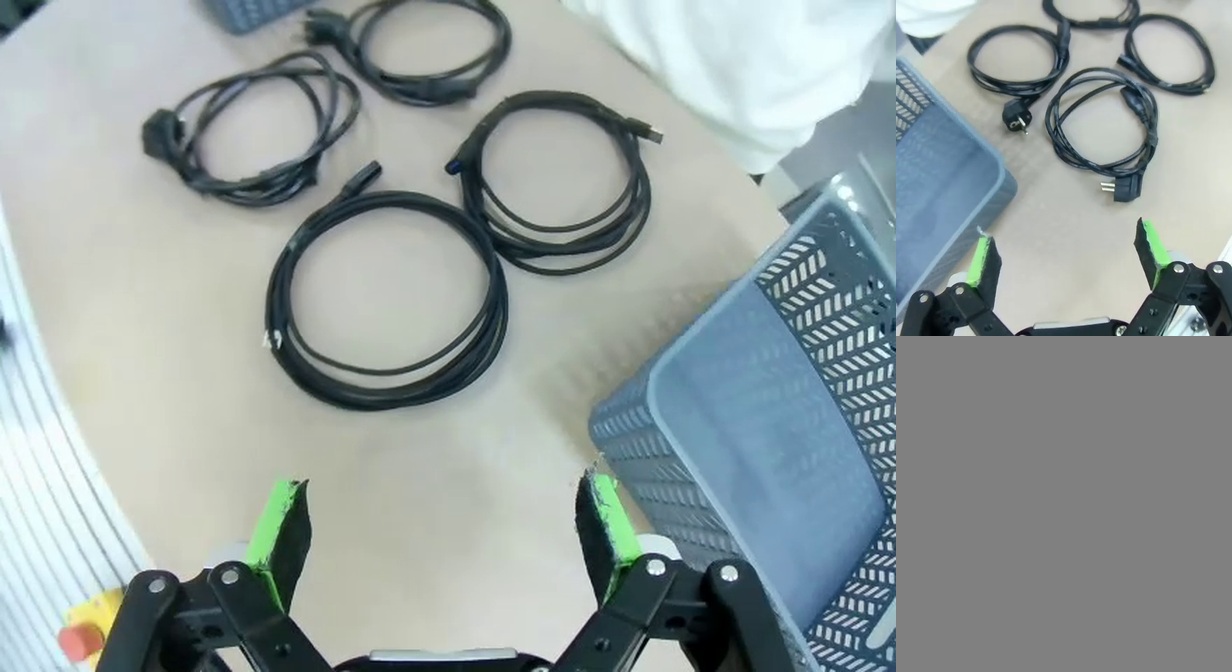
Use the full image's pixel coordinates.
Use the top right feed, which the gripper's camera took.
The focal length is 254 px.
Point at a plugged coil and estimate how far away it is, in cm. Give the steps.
Location: (1102, 126)
Edges: (1059, 90), (1151, 159)
Size in pixels = sqrt((1151 - 1059)^2 + (159 - 90)^2) = 115 px
Physical size ≈ 15.6 cm
Distance = focal length * physical size / size in pixels = 254 * 15.6 / 115 = 34.5 cm
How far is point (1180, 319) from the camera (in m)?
0.444
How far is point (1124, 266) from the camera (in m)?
0.327
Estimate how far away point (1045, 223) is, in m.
0.334
